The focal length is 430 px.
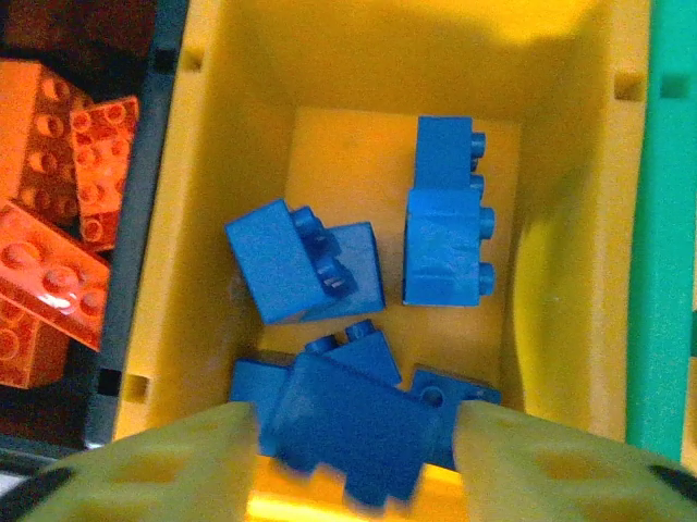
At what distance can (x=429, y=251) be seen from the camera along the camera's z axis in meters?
0.114

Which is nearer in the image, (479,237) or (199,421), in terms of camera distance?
(199,421)

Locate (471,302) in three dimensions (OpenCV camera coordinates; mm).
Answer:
(32, 10, 112)

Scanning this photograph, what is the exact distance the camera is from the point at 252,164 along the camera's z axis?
0.145 meters

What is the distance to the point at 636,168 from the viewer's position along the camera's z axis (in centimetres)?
9.9

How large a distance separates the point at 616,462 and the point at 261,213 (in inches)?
3.79

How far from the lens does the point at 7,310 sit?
0.175 meters

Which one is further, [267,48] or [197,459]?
[267,48]

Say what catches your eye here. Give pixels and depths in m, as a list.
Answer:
- yellow bin (185, 249): 0.112 m
- blurred blue brick (349, 430): 0.093 m

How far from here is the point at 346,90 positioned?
0.529ft

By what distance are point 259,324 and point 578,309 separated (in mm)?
120

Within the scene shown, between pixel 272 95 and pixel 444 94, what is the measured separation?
62 millimetres

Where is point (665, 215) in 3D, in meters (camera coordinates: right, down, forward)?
(0.072, -0.011, 0.097)

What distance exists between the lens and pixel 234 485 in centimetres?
7.6

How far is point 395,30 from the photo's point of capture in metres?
0.121

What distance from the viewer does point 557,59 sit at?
0.128 metres

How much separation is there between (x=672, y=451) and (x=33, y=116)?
9.32 inches

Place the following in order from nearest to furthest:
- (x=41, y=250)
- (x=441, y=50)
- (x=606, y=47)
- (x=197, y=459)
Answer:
(x=197, y=459) < (x=606, y=47) < (x=441, y=50) < (x=41, y=250)
